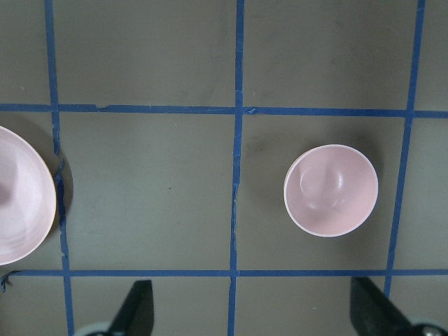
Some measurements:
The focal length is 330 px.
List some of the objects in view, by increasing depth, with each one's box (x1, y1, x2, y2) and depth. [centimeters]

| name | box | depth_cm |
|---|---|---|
| pink plate | [0, 127, 56, 265] | 43.5 |
| pink bowl | [284, 144, 378, 237] | 45.0 |

